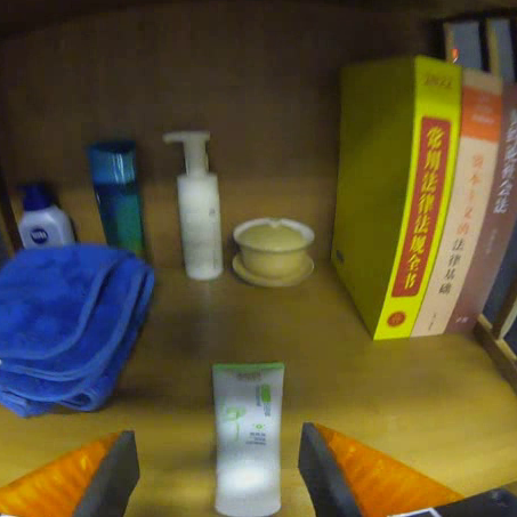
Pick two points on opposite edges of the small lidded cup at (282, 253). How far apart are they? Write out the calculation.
Real size ≈ 8.0 cm
Edges: (236, 253), (309, 253)
Size in pixels = 309 − 236 = 73 px
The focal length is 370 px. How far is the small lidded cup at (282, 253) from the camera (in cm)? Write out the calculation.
Depth = focal length × real size ÷ size in pixels = 370 × 8.0 ÷ 73 = 40.5 cm
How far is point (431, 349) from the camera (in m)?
0.307
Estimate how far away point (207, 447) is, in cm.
23.6
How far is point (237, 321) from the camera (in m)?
0.372
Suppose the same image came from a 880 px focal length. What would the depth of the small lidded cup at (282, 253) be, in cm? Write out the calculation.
Depth = focal length × real size ÷ size in pixels = 880 × 8.0 ÷ 73 = 96.4 cm
